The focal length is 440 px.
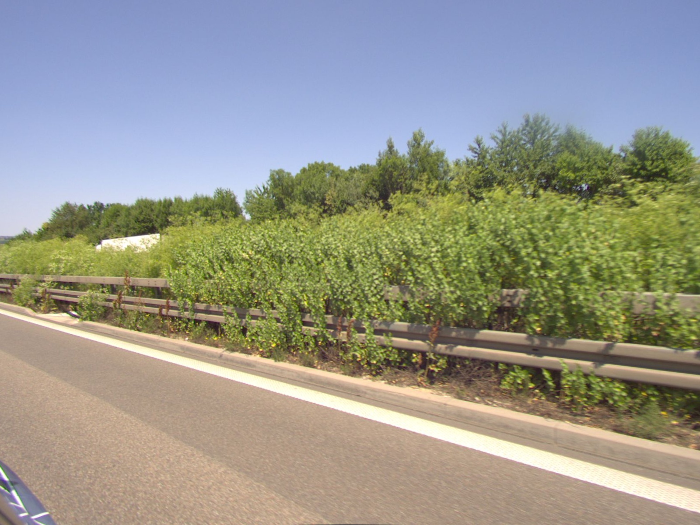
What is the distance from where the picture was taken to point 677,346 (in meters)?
3.74

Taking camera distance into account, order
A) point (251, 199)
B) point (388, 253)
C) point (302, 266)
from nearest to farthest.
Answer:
1. point (388, 253)
2. point (302, 266)
3. point (251, 199)

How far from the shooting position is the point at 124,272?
11.3 meters

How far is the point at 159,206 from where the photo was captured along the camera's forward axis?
69.0m

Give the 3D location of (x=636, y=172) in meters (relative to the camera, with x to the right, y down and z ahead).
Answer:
(16.48, -5.02, 25.10)

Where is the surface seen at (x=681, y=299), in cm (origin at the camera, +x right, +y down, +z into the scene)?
(262, 28, 345)

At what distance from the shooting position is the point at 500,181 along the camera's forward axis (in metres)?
35.6

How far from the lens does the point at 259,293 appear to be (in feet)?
23.7

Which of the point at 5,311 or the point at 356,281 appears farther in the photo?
the point at 5,311

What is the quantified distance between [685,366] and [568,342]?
1.37m

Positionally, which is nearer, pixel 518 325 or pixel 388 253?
pixel 518 325

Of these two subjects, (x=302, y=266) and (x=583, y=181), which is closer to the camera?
(x=302, y=266)

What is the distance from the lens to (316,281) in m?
6.11

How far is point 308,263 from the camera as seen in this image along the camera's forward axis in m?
6.45

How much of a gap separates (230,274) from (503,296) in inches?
197

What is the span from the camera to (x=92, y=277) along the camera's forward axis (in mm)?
12745

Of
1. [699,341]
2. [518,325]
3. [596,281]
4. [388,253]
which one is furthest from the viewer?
[388,253]

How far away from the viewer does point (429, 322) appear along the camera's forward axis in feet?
16.3

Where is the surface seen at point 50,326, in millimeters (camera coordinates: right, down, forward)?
(-7860, 1639, 11474)

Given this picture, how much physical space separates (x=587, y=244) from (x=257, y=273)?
4.56 meters

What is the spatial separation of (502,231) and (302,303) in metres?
2.92

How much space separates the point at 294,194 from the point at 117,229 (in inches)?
1714

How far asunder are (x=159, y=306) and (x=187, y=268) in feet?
3.14
